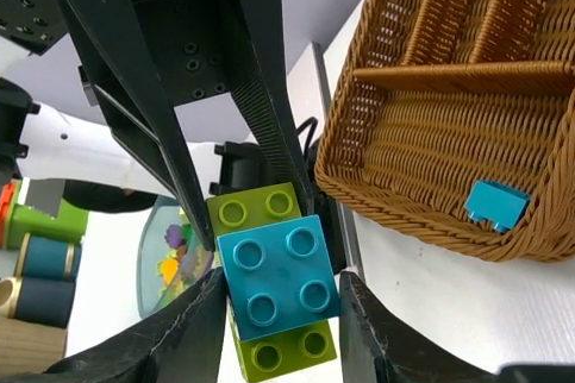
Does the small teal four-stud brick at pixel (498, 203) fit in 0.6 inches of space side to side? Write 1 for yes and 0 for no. 0
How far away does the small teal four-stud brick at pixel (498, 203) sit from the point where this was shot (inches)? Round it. 11 inches
